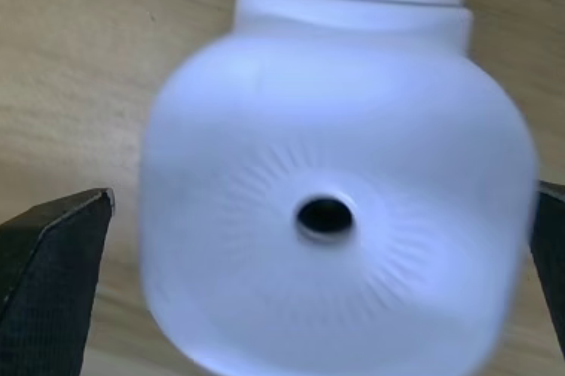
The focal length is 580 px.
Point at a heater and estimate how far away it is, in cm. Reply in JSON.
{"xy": [340, 279], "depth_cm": 8.2}
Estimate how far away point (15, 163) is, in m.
0.142
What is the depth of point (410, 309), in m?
0.080
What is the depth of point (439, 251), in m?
0.077
